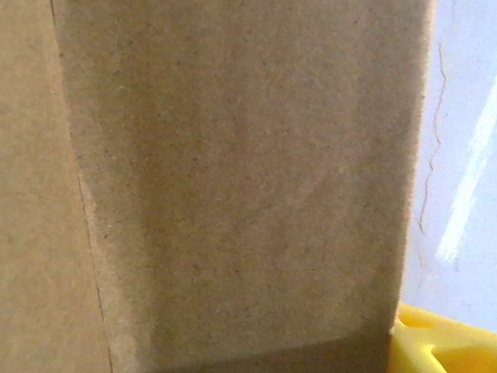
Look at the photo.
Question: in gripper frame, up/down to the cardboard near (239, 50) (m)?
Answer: 0.062 m up

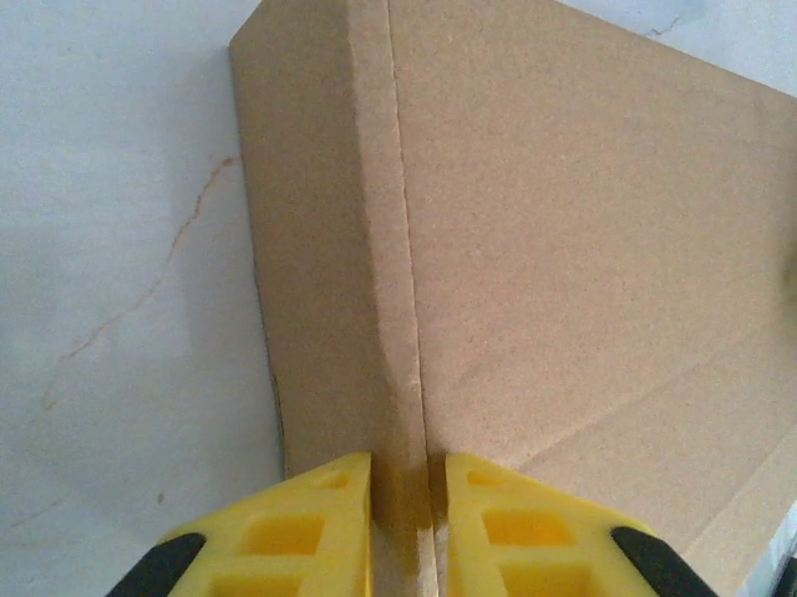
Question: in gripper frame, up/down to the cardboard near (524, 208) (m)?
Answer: 0.041 m up

